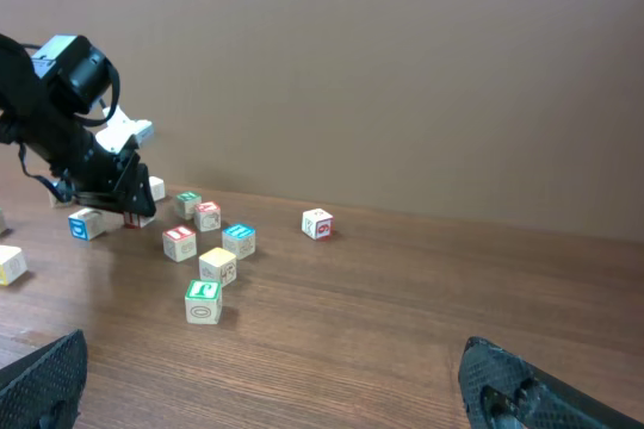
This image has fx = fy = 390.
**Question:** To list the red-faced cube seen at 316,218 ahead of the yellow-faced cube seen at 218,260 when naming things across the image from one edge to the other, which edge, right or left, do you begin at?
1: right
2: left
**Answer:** 1

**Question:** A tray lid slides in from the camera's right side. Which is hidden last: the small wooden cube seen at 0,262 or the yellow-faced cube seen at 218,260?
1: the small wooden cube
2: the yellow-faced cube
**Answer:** 1

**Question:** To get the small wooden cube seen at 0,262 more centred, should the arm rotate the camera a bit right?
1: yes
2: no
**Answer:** 2

